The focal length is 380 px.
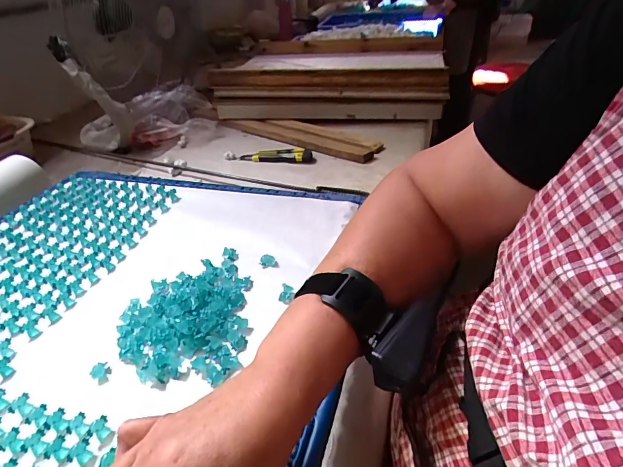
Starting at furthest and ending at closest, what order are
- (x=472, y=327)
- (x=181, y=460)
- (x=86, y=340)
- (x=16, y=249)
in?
1. (x=16, y=249)
2. (x=86, y=340)
3. (x=472, y=327)
4. (x=181, y=460)

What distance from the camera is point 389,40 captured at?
1261mm

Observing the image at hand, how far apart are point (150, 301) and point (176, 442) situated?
10.35 inches

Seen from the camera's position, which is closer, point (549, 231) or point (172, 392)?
point (549, 231)

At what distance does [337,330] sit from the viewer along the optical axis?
0.874ft

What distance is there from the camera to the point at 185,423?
0.233 m

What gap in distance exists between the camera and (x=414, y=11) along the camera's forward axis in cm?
232.9

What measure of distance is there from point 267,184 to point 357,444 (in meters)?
0.511

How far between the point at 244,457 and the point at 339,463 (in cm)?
15.6

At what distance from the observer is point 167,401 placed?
1.181 ft

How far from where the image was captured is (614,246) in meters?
0.168

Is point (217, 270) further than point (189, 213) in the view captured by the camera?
No

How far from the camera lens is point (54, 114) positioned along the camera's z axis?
1260 millimetres

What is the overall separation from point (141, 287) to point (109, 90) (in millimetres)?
701

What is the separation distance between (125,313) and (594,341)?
0.435 meters

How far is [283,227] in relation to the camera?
547 millimetres

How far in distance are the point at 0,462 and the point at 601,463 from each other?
416mm

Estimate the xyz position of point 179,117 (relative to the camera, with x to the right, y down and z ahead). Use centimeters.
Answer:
(-35.9, -31.4, 104.4)

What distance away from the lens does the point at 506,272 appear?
0.759 ft

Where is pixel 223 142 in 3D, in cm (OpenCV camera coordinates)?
(-23.0, -23.8, 99.8)

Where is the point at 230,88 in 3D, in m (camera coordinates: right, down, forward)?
(-0.215, -0.385, 1.019)

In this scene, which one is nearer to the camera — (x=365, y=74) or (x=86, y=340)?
(x=86, y=340)

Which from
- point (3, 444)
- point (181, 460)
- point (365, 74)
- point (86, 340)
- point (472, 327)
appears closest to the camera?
point (181, 460)
